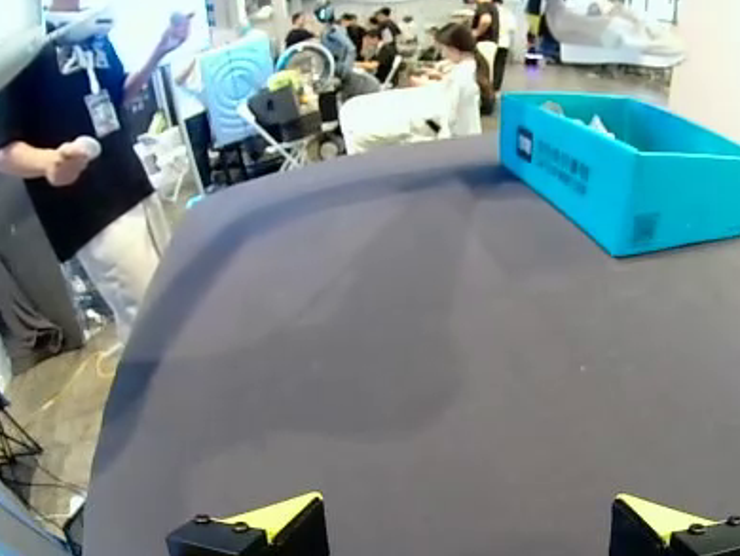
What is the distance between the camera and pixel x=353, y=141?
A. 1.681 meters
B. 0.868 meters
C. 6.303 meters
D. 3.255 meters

A

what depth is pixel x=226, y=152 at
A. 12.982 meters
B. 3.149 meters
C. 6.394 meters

B

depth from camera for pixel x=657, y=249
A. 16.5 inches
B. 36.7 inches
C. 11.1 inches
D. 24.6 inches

A

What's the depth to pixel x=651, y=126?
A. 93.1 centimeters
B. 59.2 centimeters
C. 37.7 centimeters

B

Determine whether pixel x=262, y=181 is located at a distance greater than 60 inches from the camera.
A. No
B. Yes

A

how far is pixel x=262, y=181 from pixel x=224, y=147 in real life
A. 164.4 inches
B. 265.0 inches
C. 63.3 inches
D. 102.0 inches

D

